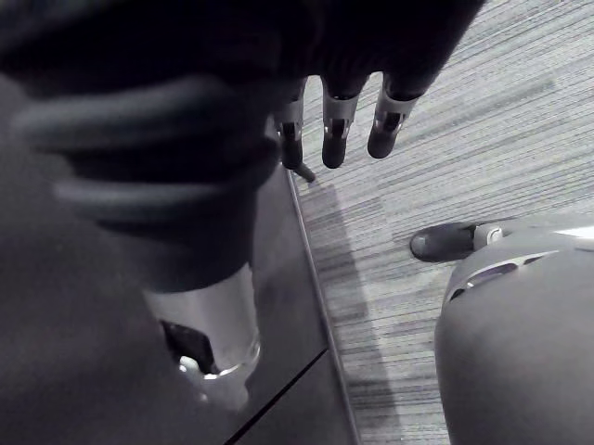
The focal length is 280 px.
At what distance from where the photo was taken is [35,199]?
0.376ft

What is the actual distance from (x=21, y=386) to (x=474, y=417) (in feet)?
0.581

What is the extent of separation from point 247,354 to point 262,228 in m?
0.213

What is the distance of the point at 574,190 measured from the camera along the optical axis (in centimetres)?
48.1

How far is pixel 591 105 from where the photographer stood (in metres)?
0.477

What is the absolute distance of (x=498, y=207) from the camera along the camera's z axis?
20.80 inches

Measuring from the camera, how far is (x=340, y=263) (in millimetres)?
651

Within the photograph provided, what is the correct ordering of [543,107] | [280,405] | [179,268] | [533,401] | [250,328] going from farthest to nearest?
[543,107]
[280,405]
[533,401]
[250,328]
[179,268]

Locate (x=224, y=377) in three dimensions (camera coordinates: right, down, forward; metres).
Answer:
(-0.019, 0.041, 0.079)

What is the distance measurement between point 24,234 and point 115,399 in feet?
0.253

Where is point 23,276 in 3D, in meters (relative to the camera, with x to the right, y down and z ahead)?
(-0.099, 0.016, 0.103)

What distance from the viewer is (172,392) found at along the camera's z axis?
14.4 cm

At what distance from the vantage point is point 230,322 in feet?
0.224

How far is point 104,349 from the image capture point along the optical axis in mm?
121

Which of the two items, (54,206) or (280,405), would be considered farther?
(280,405)

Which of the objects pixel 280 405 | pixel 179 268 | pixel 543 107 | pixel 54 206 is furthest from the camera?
pixel 543 107

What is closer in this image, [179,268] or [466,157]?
[179,268]

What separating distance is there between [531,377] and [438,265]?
0.501m

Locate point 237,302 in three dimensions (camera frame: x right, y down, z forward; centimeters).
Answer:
(-1.3, 1.7, 6.8)

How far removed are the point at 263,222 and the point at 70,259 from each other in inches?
7.46

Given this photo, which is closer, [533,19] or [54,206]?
[54,206]

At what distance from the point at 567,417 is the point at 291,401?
7.81 inches

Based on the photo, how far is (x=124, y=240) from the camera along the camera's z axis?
51 millimetres
